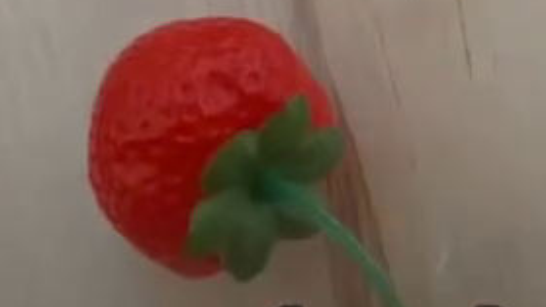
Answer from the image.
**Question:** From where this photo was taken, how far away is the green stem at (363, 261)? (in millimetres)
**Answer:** ~110 millimetres

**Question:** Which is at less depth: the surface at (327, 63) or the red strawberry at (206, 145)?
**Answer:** the red strawberry at (206, 145)

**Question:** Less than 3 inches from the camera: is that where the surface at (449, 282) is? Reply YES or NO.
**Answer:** NO

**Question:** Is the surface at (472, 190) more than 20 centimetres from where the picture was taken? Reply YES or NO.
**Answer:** NO

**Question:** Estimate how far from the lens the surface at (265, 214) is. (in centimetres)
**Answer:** ~8.9 centimetres

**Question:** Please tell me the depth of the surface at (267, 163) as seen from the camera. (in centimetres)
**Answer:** ~9.0 centimetres

